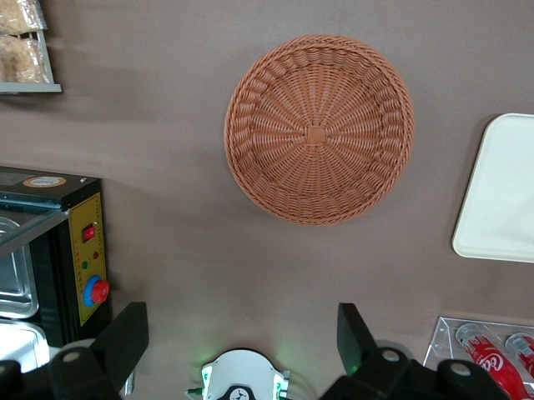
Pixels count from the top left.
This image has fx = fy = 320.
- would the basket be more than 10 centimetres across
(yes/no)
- Yes.
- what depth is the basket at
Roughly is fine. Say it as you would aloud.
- Fifty-four centimetres.
